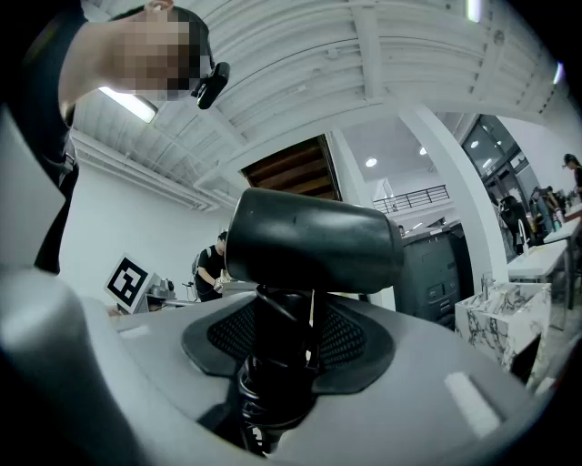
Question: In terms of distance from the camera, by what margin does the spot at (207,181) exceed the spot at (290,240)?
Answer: by 1935 millimeters

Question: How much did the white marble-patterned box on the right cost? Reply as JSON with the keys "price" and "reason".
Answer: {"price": null, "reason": "I can't tell the price from the photo."}

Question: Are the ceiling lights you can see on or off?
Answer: They are on.

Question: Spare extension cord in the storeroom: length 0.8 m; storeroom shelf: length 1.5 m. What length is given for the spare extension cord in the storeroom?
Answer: The spare extension cord is given as 0.8 m long.

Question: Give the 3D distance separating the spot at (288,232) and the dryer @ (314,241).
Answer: Just about 15 millimeters.

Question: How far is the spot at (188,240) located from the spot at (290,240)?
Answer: ~3032 millimeters

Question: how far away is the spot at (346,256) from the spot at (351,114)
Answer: Looks like 1776 millimeters.

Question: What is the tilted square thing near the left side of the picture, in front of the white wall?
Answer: It is a panel with a blocky black-and-white marker pattern on it.

